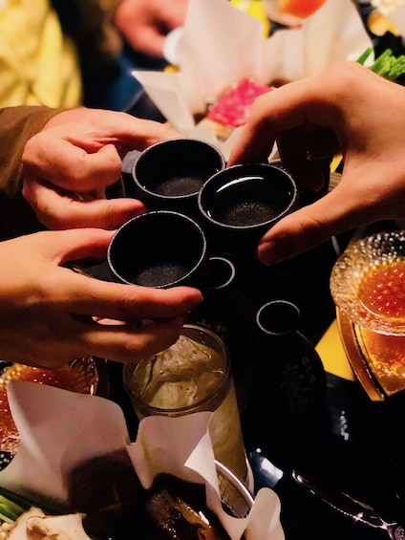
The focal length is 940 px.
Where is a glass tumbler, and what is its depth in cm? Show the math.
Location: (192, 391)
Opposite edges: (159, 353), (249, 483)
Span in the image = √((249 - 159)² + (483 - 353)²) = 158 px
True span ≈ 9.2 cm
Distance from the camera = focal length · true span / span in the image = 940 · 9.2 / 158 = 54.7 cm
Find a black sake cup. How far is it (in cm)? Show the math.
Location: (159, 250)
Opposite edges: (107, 254), (206, 248)
Span in the image = √((206 - 107)² + (254 - 248)²) = 99 px
True span ≈ 5.5 cm
Distance from the camera = focal length · true span / span in the image = 940 · 5.5 / 99 = 52.2 cm
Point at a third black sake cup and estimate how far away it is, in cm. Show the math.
Location: (245, 205)
Opposite edges: (207, 234), (287, 172)
Span in the image = √((287 - 207)² + (234 - 172)²) = 101 px
True span ≈ 5.7 cm
Distance from the camera = focal length · true span / span in the image = 940 · 5.7 / 101 = 53.0 cm
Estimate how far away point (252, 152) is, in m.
0.561
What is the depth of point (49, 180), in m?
0.610
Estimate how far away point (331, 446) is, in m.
0.570
